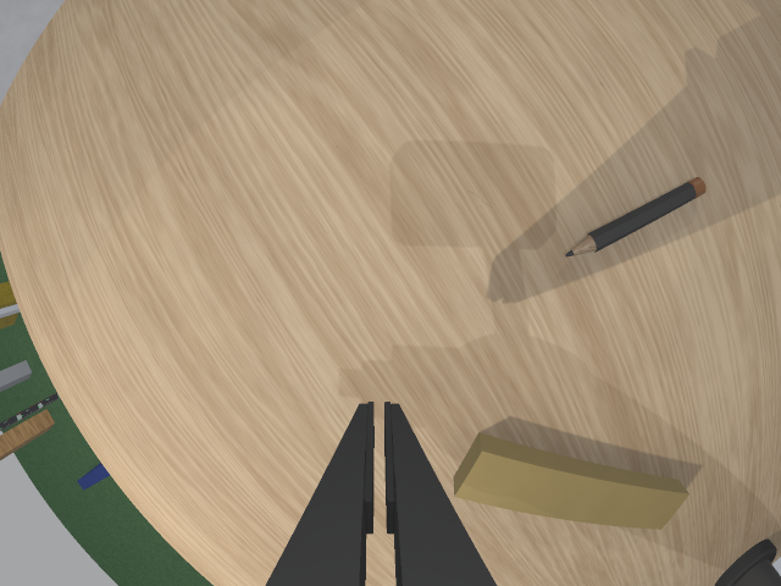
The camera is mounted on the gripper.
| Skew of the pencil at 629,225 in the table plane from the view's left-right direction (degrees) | 27 |
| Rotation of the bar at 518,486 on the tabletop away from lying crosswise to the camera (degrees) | 19 |
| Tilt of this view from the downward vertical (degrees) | 13 |
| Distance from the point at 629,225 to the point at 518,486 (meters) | 0.140 |
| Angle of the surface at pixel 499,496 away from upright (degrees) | 90 |
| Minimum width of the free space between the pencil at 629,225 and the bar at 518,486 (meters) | 0.098 |
